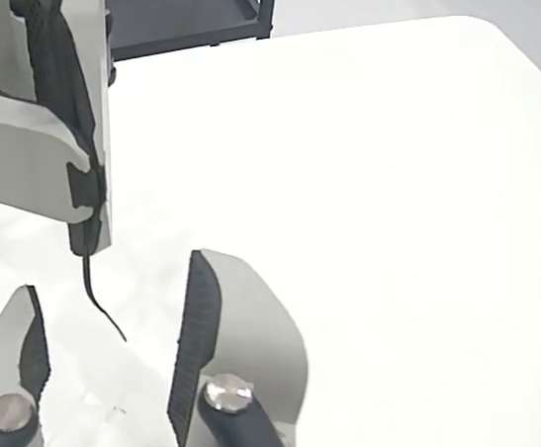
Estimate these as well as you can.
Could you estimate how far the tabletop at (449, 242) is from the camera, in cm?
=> It's 35.0 cm away.
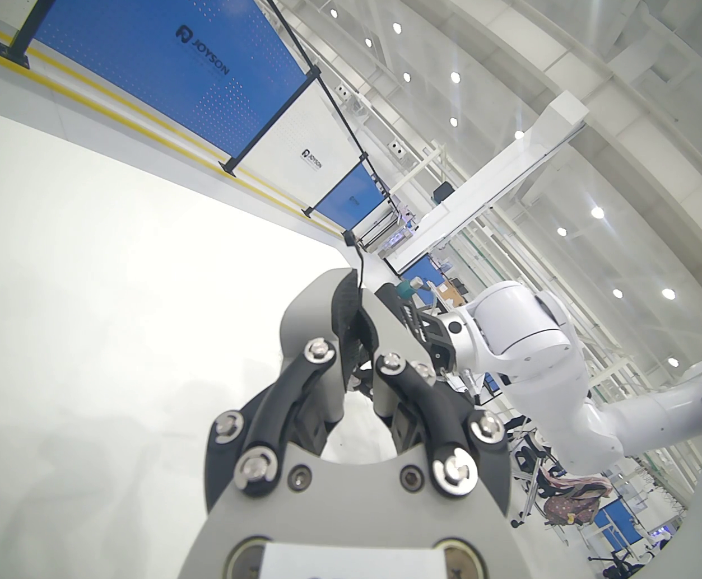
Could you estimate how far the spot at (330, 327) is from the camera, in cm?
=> It's 10.0 cm away.
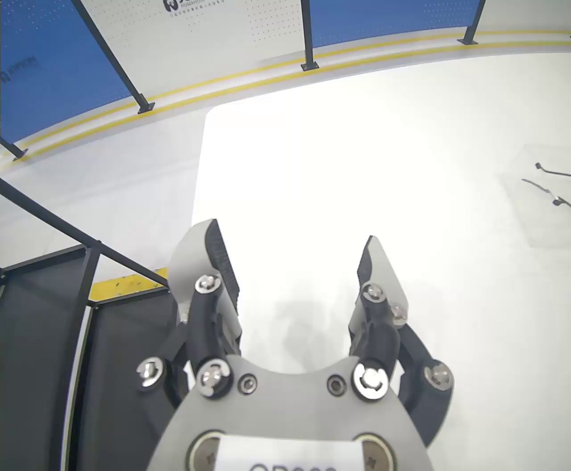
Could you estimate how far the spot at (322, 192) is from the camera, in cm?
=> It's 25.0 cm away.
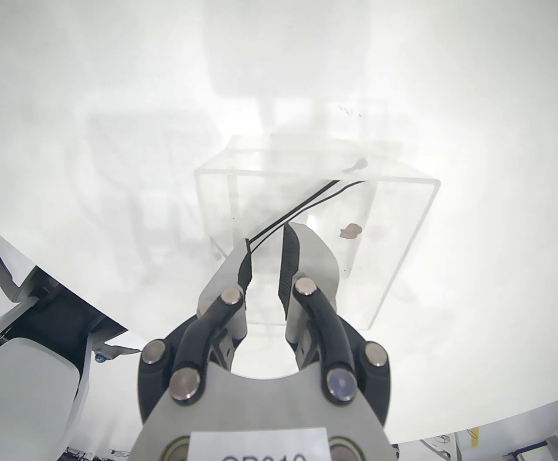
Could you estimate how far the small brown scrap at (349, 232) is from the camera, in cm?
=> It's 14.2 cm away.
